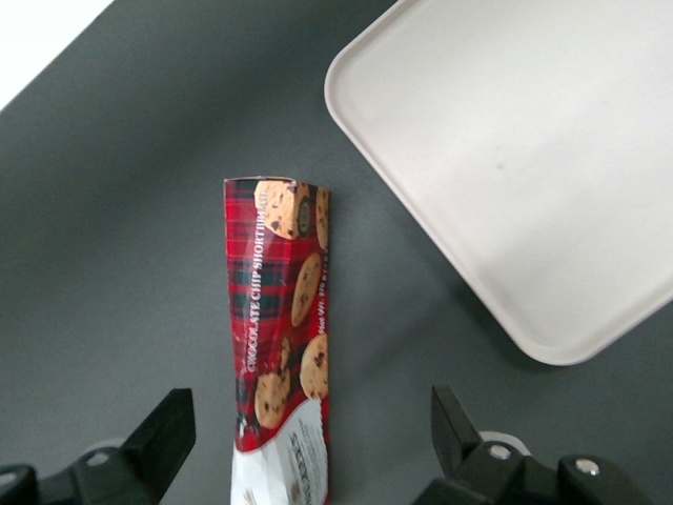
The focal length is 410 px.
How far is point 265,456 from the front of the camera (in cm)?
21.7

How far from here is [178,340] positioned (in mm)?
311

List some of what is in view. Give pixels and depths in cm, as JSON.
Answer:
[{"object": "tray", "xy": [526, 168], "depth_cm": 27.6}, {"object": "red cookie box", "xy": [279, 337], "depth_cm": 22.4}]

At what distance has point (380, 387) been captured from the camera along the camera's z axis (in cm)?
29.7

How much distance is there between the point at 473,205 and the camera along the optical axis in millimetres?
281

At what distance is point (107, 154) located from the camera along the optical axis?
1.017 ft

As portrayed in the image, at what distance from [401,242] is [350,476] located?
7.01 inches

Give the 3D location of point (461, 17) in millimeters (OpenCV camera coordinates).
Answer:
(83, -164, 276)

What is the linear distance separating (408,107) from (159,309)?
0.777 ft

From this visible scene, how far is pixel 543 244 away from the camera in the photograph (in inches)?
10.91

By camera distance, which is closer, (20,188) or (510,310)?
(510,310)

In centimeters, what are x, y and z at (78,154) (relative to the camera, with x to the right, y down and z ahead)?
(-20.2, -8.0, 31.3)

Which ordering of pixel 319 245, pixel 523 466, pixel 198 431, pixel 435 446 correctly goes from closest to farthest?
pixel 523 466 → pixel 435 446 → pixel 319 245 → pixel 198 431

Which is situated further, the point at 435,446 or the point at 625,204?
the point at 625,204

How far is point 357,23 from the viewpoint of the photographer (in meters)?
0.285

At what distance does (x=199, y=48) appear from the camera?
0.298m

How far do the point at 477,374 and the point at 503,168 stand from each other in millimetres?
144

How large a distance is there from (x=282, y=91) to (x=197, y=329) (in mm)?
188
